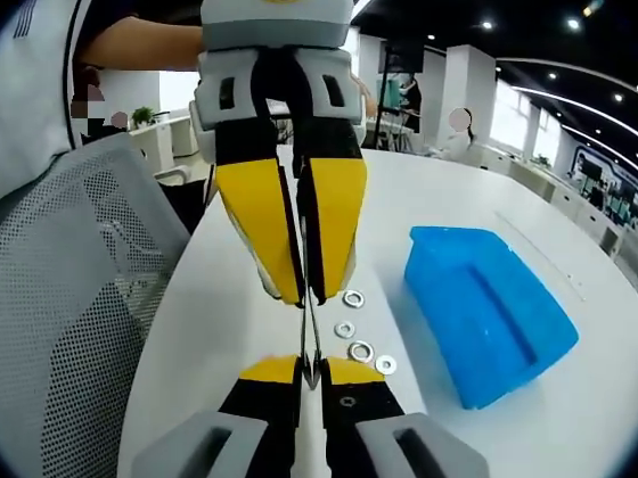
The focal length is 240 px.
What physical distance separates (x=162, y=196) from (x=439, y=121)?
4770 mm

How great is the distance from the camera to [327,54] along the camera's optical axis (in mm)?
104

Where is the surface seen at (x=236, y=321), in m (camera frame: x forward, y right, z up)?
(0.176, -0.066, -0.065)

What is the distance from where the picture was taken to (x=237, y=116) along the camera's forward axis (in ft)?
0.27

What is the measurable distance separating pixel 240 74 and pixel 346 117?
0.06m

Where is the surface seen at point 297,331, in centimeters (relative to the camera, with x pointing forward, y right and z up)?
(17.4, -1.6, -7.1)

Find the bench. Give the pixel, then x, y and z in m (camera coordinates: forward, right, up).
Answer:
(231, 346), at (0.156, -0.064, -0.079)

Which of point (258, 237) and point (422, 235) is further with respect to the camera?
point (422, 235)

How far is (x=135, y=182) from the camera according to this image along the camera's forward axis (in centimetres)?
20.5

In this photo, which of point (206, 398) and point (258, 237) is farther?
point (206, 398)

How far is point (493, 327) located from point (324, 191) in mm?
217

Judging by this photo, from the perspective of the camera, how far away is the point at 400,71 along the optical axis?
152.8cm

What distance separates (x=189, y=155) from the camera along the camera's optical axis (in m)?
3.49

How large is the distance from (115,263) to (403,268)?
30.1 centimetres

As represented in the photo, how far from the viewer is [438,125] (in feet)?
12.42

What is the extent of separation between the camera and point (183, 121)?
309.0 cm

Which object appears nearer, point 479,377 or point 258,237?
point 258,237

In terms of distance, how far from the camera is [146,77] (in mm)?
2814
